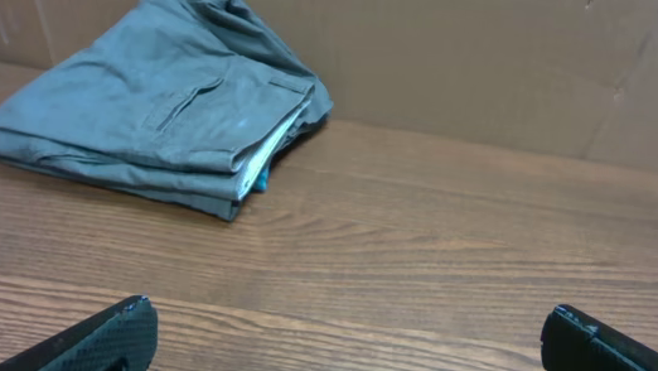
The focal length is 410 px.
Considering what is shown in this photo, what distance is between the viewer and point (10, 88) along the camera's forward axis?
21.75 inches

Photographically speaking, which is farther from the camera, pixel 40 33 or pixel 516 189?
pixel 40 33

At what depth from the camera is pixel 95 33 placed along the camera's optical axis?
583mm

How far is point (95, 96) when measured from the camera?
1.387ft

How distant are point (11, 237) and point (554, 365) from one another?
38.5cm

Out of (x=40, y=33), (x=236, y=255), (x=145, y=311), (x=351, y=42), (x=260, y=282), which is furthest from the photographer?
(x=40, y=33)

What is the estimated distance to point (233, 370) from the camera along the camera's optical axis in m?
0.26

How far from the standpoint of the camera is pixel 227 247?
35.5cm

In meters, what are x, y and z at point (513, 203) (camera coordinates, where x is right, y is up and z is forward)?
(0.222, -0.022, 0.478)

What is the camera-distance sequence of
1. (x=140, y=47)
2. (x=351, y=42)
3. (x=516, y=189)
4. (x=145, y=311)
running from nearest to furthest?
(x=145, y=311), (x=140, y=47), (x=516, y=189), (x=351, y=42)

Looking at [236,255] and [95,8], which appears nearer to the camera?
[236,255]

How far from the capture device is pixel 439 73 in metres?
0.56

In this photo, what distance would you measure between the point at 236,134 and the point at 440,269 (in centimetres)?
22.9

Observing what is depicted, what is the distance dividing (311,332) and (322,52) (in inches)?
15.52

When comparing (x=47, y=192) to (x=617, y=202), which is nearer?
(x=47, y=192)

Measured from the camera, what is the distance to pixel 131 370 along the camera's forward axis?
0.09 m

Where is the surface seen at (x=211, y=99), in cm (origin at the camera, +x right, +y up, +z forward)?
(-13.0, 9.6, 46.0)

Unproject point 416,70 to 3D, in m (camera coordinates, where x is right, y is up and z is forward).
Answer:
(0.123, 0.162, 0.564)

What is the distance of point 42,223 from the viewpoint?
35.1cm

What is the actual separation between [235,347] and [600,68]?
58.0 cm

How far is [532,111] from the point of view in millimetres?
583

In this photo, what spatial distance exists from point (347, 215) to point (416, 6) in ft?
0.97

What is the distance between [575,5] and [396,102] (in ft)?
0.86
